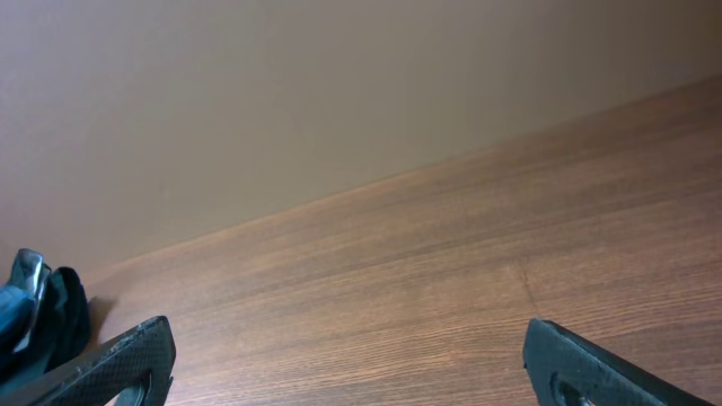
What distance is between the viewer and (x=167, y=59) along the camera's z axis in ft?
1.79

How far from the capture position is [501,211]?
43.2cm

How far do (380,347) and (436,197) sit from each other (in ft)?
0.81

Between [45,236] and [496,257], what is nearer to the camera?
[496,257]

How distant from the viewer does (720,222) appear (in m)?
0.31

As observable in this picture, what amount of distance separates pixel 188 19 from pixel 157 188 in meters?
0.30

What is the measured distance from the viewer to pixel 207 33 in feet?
1.73

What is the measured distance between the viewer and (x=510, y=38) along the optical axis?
51.2 centimetres

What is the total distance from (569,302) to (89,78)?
70.5 centimetres

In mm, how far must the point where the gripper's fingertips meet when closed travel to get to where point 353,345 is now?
263

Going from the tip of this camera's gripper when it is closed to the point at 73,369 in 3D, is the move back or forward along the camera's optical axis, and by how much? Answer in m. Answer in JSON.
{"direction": "back", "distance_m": 0.031}

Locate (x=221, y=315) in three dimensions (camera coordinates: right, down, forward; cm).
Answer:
(-17.1, 14.3, 45.9)

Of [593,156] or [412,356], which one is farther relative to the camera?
[593,156]

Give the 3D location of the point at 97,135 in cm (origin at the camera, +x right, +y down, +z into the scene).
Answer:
(-44.0, -11.2, 61.4)

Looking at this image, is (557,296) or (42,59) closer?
(557,296)

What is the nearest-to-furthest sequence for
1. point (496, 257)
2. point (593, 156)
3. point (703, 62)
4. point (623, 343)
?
point (623, 343), point (496, 257), point (593, 156), point (703, 62)

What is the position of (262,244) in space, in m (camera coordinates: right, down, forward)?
(-0.152, 0.068, 0.585)

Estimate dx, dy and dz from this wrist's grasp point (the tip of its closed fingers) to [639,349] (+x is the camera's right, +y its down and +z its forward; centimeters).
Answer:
(19.1, 6.5, 15.1)

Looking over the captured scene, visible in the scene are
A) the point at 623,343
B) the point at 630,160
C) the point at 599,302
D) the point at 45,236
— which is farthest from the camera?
the point at 45,236

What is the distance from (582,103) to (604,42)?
0.09m

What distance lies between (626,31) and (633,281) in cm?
39.6

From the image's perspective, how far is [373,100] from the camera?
22.21 inches

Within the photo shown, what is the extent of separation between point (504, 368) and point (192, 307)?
40.6 centimetres

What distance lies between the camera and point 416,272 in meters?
0.40

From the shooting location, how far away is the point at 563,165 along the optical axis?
469mm

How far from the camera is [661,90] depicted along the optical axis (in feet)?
1.76

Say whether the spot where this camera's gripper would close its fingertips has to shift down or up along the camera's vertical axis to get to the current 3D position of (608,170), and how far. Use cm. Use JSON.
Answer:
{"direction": "up", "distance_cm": 7.1}
